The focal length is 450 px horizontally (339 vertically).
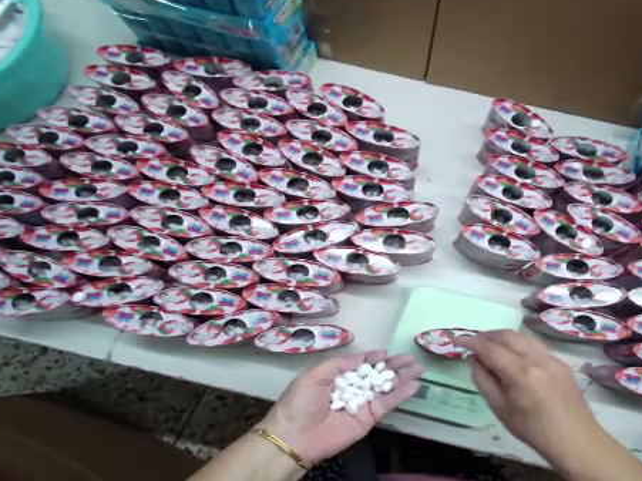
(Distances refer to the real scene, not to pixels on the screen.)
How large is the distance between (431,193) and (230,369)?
0.37 m

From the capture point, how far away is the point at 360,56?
0.63 metres

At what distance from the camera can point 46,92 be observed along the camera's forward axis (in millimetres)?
682

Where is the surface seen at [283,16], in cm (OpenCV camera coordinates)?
(-3.2, -32.8, 54.7)

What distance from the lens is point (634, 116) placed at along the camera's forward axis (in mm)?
518

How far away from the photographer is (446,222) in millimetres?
546

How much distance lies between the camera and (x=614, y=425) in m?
0.42

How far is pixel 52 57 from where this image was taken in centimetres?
66.0

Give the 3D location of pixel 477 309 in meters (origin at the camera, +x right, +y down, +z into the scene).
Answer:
(0.174, 0.101, 0.460)

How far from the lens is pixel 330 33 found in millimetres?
608

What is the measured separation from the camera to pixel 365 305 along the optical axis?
0.52m

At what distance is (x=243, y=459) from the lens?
304mm

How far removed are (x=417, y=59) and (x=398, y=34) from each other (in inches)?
1.80

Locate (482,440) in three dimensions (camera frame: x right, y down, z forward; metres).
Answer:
(0.172, 0.280, 0.429)
